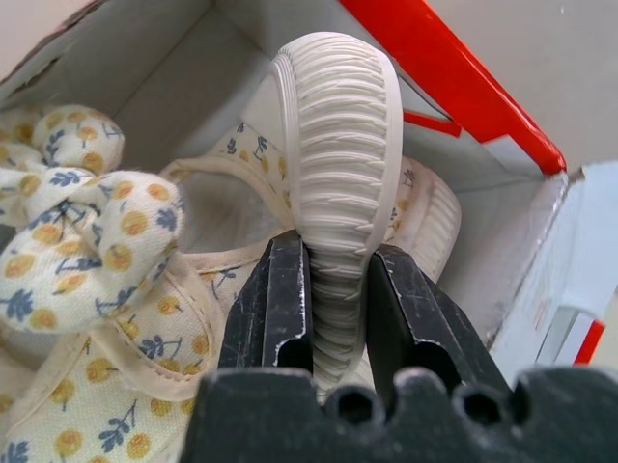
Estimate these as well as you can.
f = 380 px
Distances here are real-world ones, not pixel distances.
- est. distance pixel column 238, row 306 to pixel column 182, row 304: 1.9 inches
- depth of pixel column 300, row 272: 2.9 inches
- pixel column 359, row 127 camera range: 3.3 inches
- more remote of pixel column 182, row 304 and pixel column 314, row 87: Pixel column 182, row 304
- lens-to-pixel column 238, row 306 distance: 2.7 inches
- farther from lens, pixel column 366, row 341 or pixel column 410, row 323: Pixel column 366, row 341
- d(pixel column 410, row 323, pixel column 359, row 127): 1.7 inches
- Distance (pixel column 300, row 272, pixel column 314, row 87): 1.7 inches
